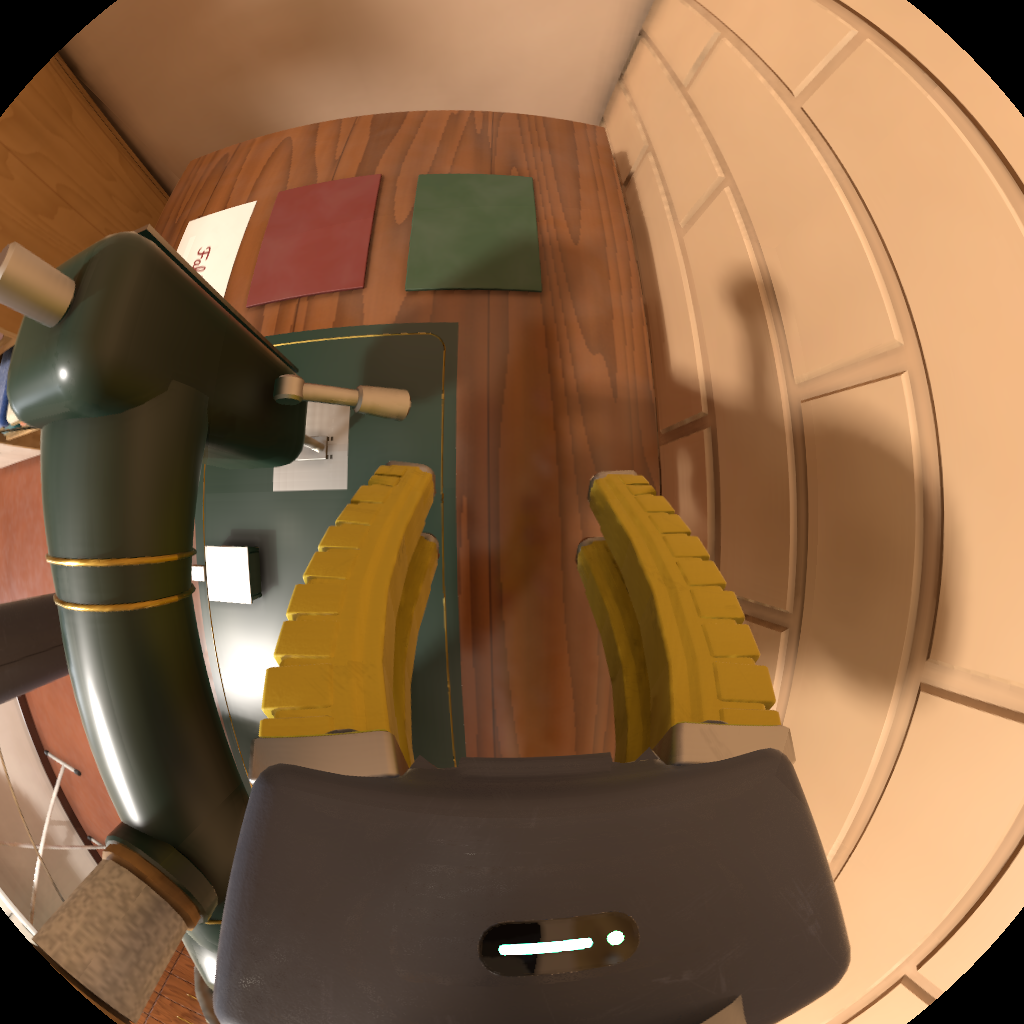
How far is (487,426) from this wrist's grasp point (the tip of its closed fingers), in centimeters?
9.7

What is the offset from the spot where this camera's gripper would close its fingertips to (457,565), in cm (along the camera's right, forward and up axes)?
(-3.1, 7.6, -2.6)

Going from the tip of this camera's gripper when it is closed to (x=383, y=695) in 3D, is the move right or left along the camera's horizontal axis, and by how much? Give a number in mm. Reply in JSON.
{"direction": "left", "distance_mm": 22}

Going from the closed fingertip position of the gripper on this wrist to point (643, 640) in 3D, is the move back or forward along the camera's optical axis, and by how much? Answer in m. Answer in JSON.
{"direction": "back", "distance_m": 0.058}

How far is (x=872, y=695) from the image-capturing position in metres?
0.110

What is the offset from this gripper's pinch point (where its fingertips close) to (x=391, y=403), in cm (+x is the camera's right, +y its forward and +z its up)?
(-4.2, -1.9, 4.2)

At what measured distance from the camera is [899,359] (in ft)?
0.329

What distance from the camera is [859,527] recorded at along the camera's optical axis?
13.1cm

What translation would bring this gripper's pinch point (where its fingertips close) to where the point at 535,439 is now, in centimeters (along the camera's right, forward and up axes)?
(1.5, 8.3, 4.8)

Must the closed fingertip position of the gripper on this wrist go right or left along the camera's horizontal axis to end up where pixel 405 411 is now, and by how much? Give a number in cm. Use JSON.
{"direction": "left", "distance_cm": 3.8}

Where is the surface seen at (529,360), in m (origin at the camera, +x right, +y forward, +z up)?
(0.011, 0.229, 0.094)

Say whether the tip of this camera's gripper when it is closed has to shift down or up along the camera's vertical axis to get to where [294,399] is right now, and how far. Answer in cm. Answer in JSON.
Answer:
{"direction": "up", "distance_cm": 4.0}

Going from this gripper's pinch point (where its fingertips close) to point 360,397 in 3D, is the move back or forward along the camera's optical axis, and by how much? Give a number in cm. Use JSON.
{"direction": "back", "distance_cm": 2.6}

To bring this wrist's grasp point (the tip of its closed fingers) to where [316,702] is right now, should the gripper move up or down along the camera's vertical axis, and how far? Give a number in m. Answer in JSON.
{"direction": "down", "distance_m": 0.028}

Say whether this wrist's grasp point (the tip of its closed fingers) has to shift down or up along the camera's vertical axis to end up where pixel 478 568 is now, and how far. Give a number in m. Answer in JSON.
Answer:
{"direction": "down", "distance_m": 0.028}

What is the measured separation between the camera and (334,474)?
0.700 ft

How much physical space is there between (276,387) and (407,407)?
47 mm

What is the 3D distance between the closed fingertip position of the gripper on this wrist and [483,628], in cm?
10.3
